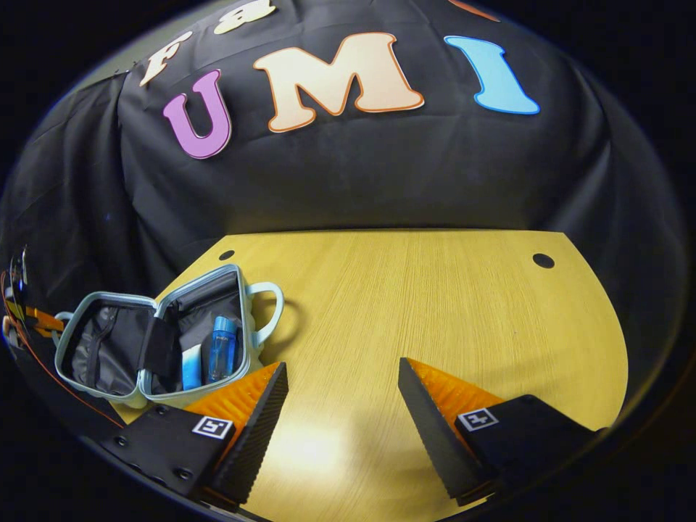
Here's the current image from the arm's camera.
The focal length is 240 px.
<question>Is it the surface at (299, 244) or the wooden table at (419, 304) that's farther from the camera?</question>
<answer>The surface at (299, 244).</answer>
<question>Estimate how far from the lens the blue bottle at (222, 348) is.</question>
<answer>0.332 m.</answer>
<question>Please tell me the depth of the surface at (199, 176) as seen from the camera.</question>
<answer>0.599 m.</answer>
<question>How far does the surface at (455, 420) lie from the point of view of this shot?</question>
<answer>0.069 m.</answer>
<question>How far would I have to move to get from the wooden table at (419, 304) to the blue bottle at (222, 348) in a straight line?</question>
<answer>0.362 m.</answer>
